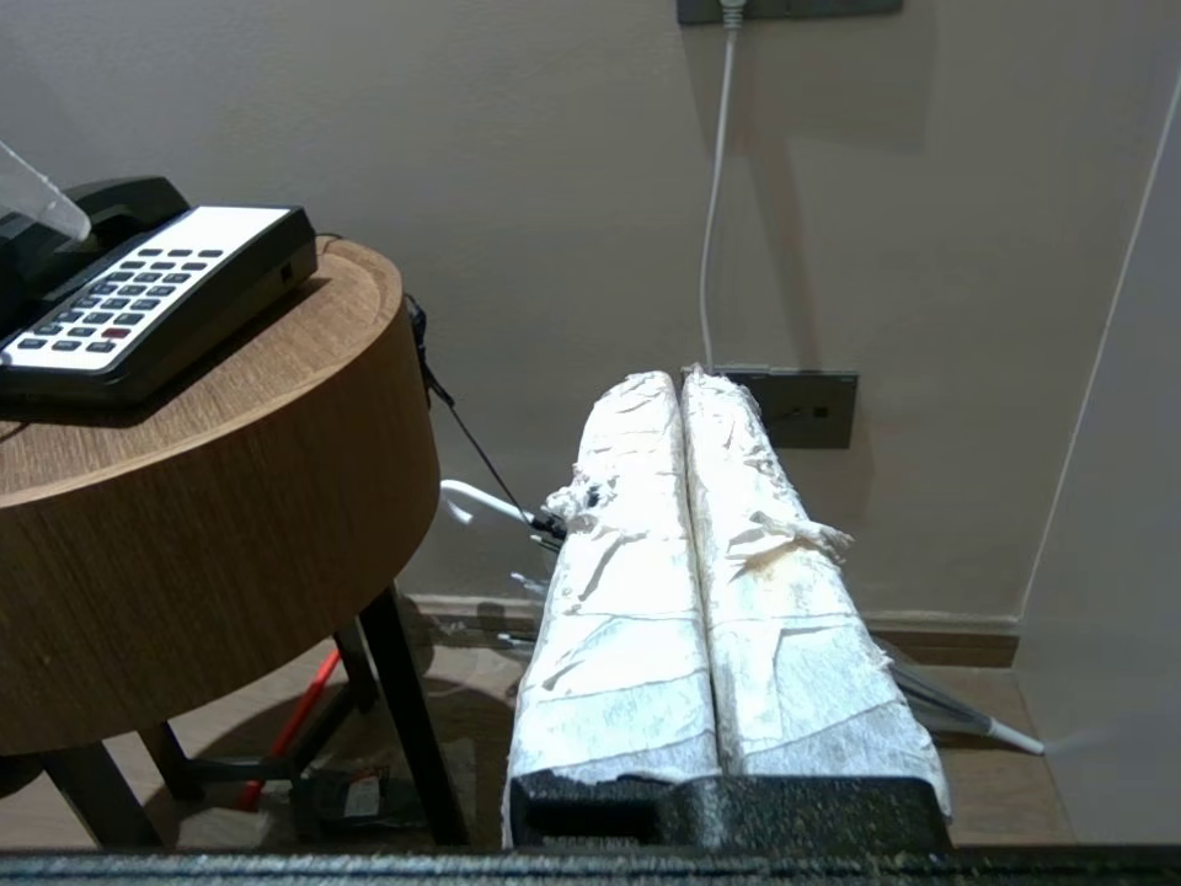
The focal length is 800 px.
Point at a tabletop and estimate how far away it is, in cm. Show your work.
Pixel: (187, 407)
Edges: (79, 421), (213, 699)
Apparent size = √((213 - 79)² + (699 - 421)²) = 309 px
Actual size ≈ 16.8 cm
Distance = focal length · actual size / apparent size = 800 · 16.8 / 309 = 43.5 cm
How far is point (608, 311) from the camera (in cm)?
78.2
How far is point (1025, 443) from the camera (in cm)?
81.4
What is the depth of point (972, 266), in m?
0.709
